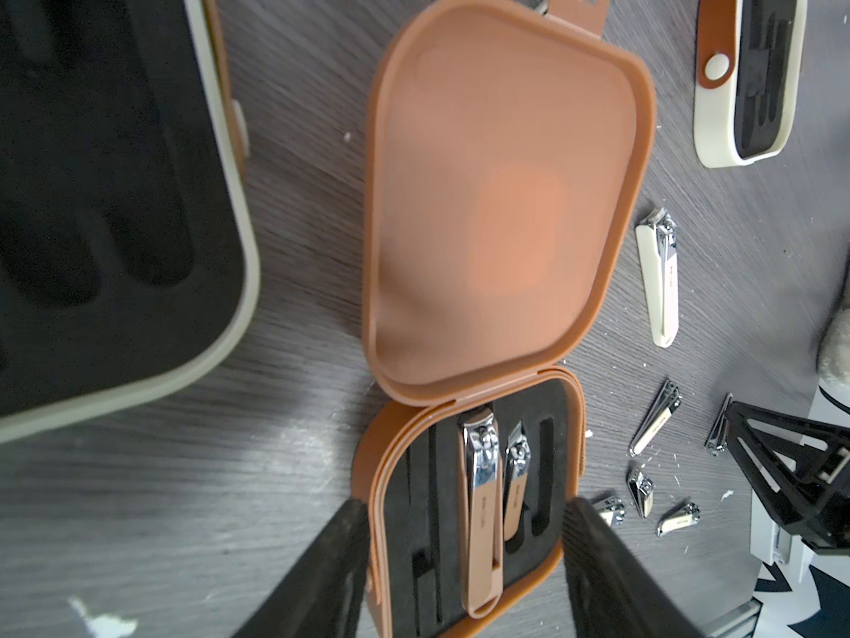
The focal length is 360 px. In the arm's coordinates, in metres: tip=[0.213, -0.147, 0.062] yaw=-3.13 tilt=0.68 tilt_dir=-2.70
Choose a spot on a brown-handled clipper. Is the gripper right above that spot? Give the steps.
Brown-handled clipper: at (480, 438)
Going straight down, the gripper lands at: (396, 459)
Gap right in the image ≈ 0.033 m
Gap up in the image ≈ -0.002 m
Image right, in the arm's axes = (cos(yaw), sin(yaw)) = (cos(-3.13), sin(-3.13)) = (-1.000, -0.012)
Image up, in the arm's axes = (-sin(yaw), cos(yaw)) = (0.012, -1.000)
Move = gap right · image right + gap up · image up = 0.033 · (-1.000, -0.012) + (-0.002) · (0.012, -1.000) = (-0.033, 0.002) m
New position = tip + move = (0.213, -0.147) + (-0.033, 0.002) = (0.180, -0.145) m
Distance to move = √((-0.033)² + 0.002²) = 0.033 m
Lined up (within 0.02 m)? 0.033 ≥ 0.02, so no
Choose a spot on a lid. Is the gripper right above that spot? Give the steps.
Lid: at (512, 110)
Going straight down, the gripper lands at: (396, 459)
Gap right in the image ≈ 0.028 m
Gap up in the image ≈ 0.100 m
Image right, in the arm's axes = (cos(yaw), sin(yaw)) = (cos(-3.13), sin(-3.13)) = (-1.000, -0.012)
Image up, in the arm's axes = (-sin(yaw), cos(yaw)) = (0.012, -1.000)
Move = gap right · image right + gap up · image up = 0.028 · (-1.000, -0.012) + 0.100 · (0.012, -1.000) = (-0.027, -0.100) m
New position = tip + move = (0.213, -0.147) + (-0.027, -0.100) = (0.186, -0.247) m
Distance to move = √((-0.027)² + (-0.100)²) = 0.104 m
Lined up (within 0.02 m)? 0.104 ≥ 0.02, so no
